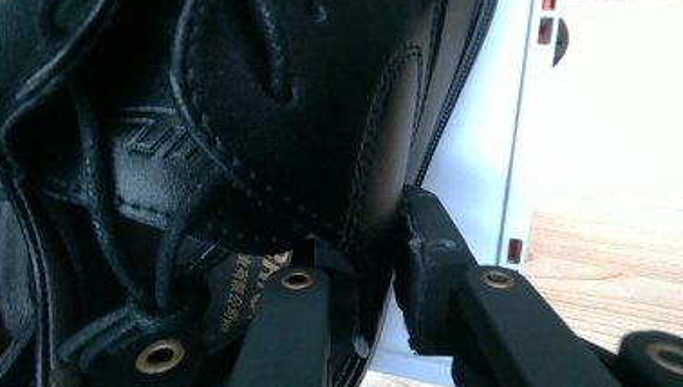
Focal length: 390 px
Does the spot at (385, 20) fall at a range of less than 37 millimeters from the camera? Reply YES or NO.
NO
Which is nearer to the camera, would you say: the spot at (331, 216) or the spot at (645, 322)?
the spot at (331, 216)
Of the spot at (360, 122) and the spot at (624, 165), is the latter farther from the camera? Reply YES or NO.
YES
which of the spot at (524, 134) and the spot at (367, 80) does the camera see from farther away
the spot at (524, 134)
